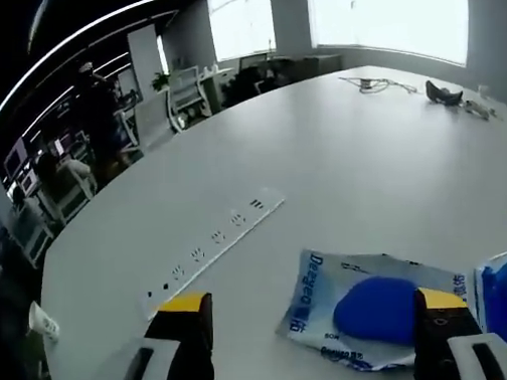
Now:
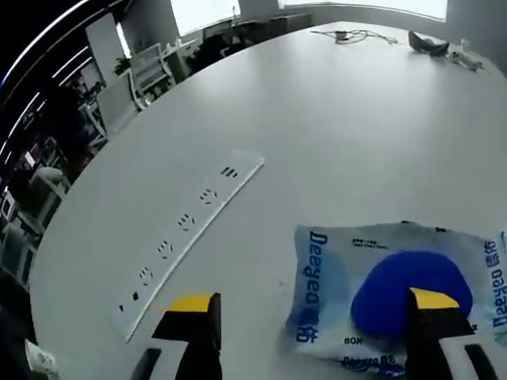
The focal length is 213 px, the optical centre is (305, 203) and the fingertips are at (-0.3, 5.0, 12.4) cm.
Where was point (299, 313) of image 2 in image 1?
[294, 310]
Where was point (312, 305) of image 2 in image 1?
[305, 305]
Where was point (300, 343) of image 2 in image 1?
[292, 331]
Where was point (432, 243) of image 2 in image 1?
[404, 273]
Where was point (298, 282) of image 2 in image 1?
[297, 288]
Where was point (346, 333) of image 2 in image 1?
[328, 329]
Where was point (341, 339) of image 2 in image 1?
[323, 333]
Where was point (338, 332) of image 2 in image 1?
[322, 328]
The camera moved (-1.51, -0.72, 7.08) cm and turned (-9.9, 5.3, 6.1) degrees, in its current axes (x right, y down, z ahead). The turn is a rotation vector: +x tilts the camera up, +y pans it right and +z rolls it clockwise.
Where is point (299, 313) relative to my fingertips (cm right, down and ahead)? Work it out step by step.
Match in image 1: (294, 310)
Lens distortion: large, but it has little effect on this depth
Corrected for the turn = (294, 310) rotated by (9.9, -5.3, -6.1) degrees = (284, 269)
Disparity in y = 269 - 313 = -44 px
Pixels from centre = 269 - 203 = 66 px
Depth = (focal length × move down - pixels from centre × move ahead) / disparity = (213 × (-0.72) - 66 × 7.08) / (-44) = (-153.36 - 467.28) / (-44) = -620.64 / (-44) = 14.1 cm
Right of the camera ≈ -0.5 cm
Down from the camera ≈ 8.1 cm
From the fingertips = (right, down, depth) - fingertips = (-0.5, 8.1, 14.1) - (-0.3, 5.0, 12.4) = (-0.2, 3.1, 1.7) cm
If I closed now, would that point be between the fingertips? no
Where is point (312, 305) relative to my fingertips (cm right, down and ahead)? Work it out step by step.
Match in image 1: (305, 305)
Lens distortion: small
Corrected for the turn = (305, 305) rotated by (9.9, -5.3, -6.1) degrees = (294, 264)
Disparity in y = 264 - 305 = -41 px
Pixels from centre = 264 - 203 = 61 px
Depth = (focal length × move down - pixels from centre × move ahead) / disparity = (213 × (-0.72) - 61 × 7.08) / (-41) = (-153.36 - 431.88) / (-41) = -585.24 / (-41) = 14.3 cm
Right of the camera ≈ 0.5 cm
Down from the camera ≈ 7.4 cm
From the fingertips = (right, down, depth) - fingertips = (0.5, 7.4, 14.3) - (-0.3, 5.0, 12.4) = (0.8, 2.4, 1.9) cm
If I closed now, would that point be between the fingertips? no
